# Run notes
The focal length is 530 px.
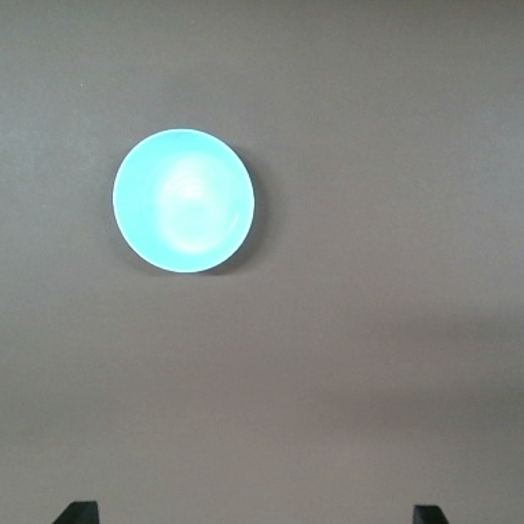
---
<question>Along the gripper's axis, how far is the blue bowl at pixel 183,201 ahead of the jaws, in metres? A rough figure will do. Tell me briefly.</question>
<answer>It's 0.34m.</answer>
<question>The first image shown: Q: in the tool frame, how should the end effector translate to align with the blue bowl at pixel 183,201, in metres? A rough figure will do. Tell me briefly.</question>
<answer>Correction is 0.09m left and 0.13m up.</answer>
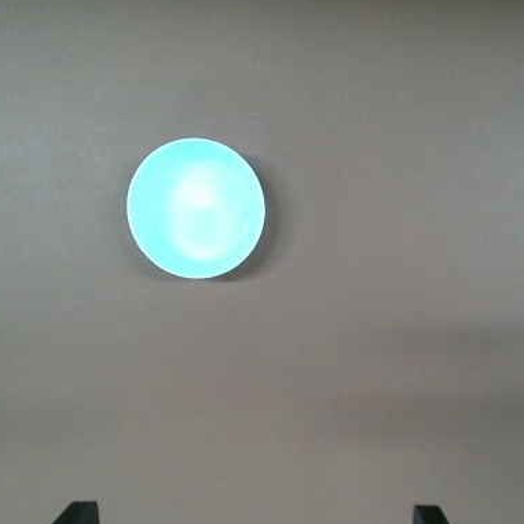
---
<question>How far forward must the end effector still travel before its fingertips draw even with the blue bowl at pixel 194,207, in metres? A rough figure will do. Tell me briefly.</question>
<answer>I'd say 0.35m.</answer>
